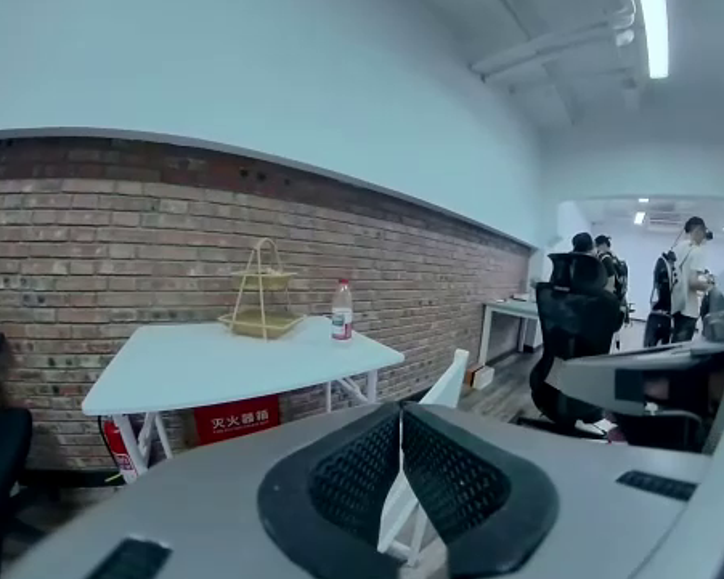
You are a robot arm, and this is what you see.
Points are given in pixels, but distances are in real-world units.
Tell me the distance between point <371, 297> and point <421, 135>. 102 cm
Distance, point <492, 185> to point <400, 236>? 106 cm
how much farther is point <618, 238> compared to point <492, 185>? 83 cm
